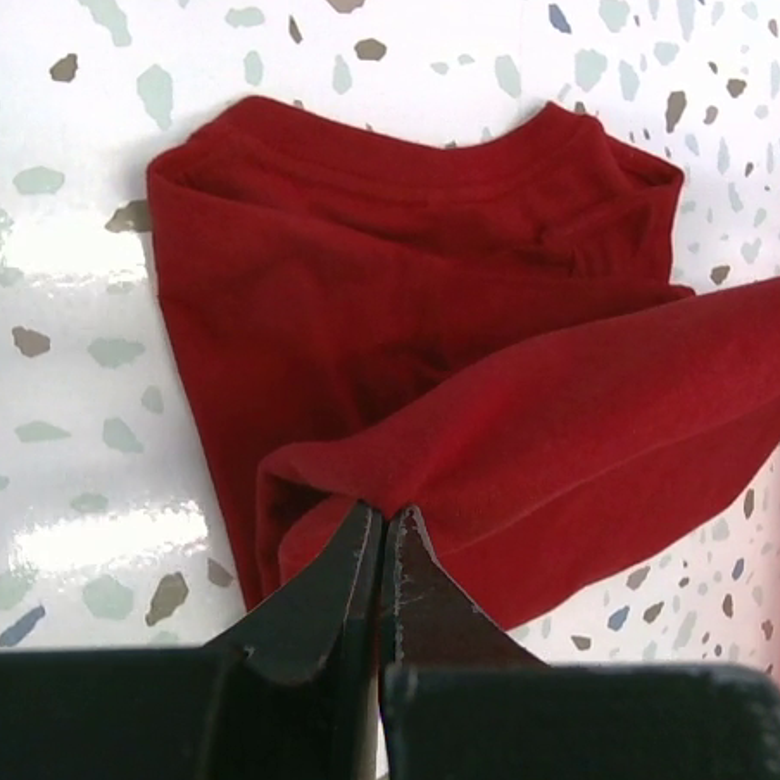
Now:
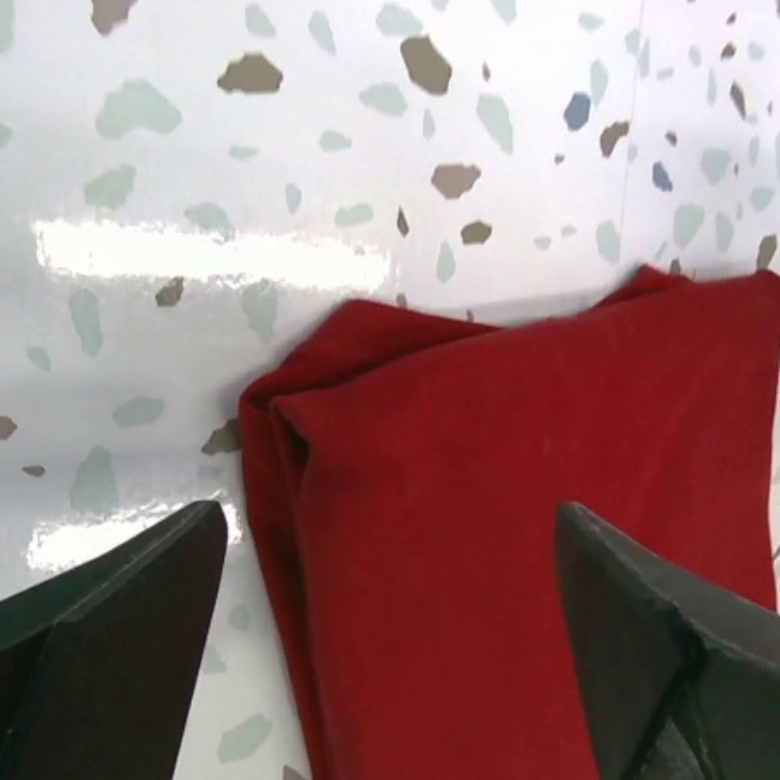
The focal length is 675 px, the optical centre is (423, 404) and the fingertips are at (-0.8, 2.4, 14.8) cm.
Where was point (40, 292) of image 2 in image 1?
out of view
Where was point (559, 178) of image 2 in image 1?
[453, 6]
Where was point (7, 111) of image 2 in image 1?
out of view
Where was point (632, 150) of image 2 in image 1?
out of view
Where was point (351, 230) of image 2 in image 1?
[243, 31]
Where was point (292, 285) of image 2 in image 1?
[188, 76]
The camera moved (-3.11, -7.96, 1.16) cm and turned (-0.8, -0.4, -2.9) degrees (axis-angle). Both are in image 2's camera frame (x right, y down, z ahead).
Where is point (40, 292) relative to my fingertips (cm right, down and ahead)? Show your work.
Match in image 1: out of view, so can't triangulate
Depth ≈ 17.5 cm
Right of the camera = (x - centre x) · depth / focal length = (40 - 423) · 17.5 / 675 = -9.9 cm
Down from the camera = (y - centre y) · depth / focal length = (292 - 404) · 17.5 / 675 = -2.9 cm
Offset = (right, down, depth) - fingertips = (-9.9, -2.9, 17.5) - (-0.8, 2.4, 14.8) = (-9.1, -5.3, 2.7) cm
Would closing now pinch that exact spot? no
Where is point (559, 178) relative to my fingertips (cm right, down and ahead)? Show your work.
Match in image 1: (453, 6)
Lens distortion: small
Without the rotation = (453, 6) rotated by (0.8, 0.4, 2.9) degrees = (479, -5)
Parallax in y = -5 - 178 = -183 px
Pixels from centre = -5 - 404 = -409 px
Depth = (focal length · move down - pixels from centre · move ahead) / parallax = (675 · (-7.96) - (-409) · 1.16) / (-183) = (-5373 - (-474.44)) / (-183) = -4898.56 / (-183) = 26.8 cm
Right of the camera = (x - centre x) · depth / focal length = (559 - 423) · 26.8 / 675 = 5.4 cm
Down from the camera = (y - centre y) · depth / focal length = (178 - 404) · 26.8 / 675 = -9.0 cm
Offset = (right, down, depth) - fingertips = (5.4, -9.0, 26.8) - (-0.8, 2.4, 14.8) = (6.2, -11.4, 12.0) cm
Would closing now pinch that exact spot? no
